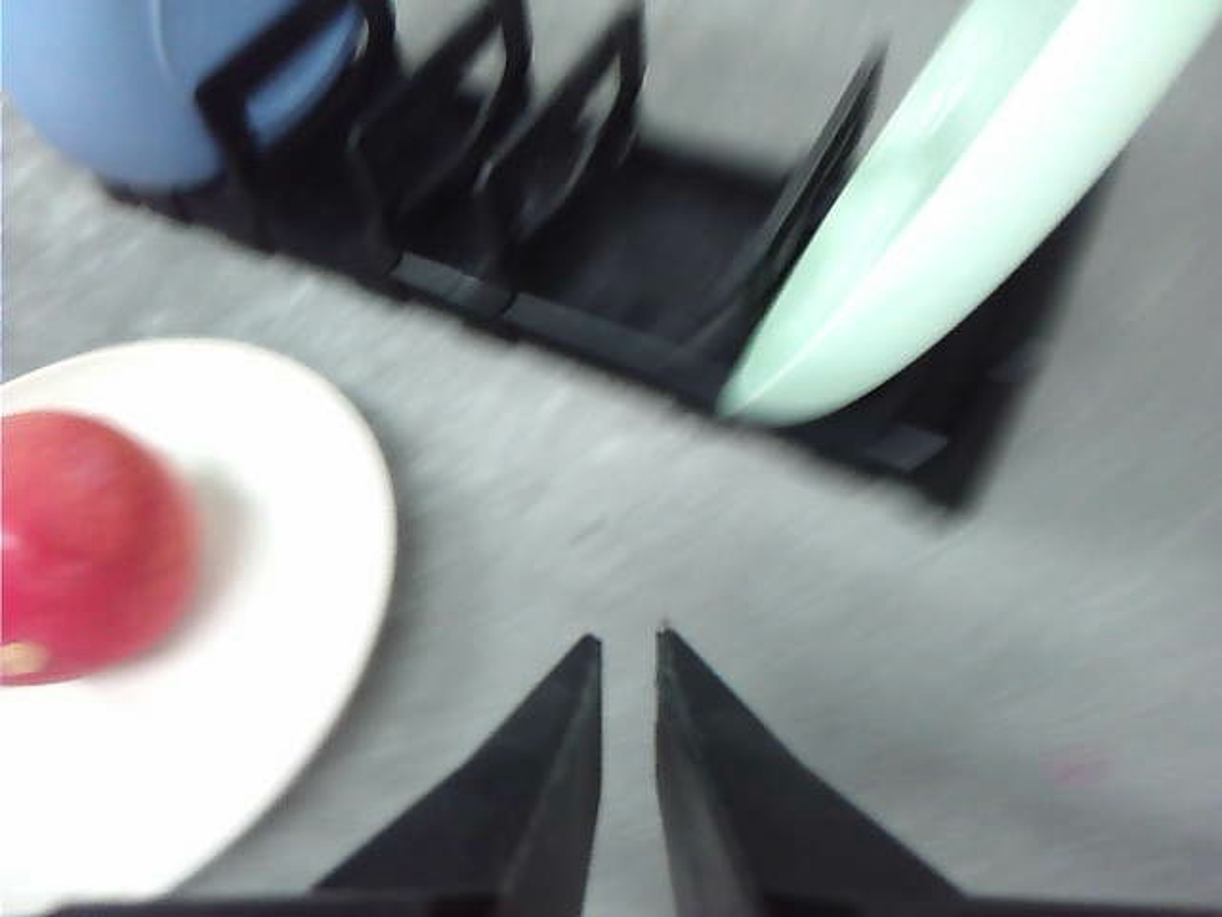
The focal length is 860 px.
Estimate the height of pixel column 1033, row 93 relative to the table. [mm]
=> 159 mm.
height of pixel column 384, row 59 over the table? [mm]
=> 28 mm.
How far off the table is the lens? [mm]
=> 254 mm.
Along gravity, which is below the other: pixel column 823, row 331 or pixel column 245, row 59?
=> Pixel column 245, row 59.
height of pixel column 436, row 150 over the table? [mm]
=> 27 mm.
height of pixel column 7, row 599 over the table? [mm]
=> 70 mm.
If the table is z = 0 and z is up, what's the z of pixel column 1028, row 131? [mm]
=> 154 mm.
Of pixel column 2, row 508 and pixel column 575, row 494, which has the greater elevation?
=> Pixel column 2, row 508.
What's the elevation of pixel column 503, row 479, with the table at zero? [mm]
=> 0 mm.
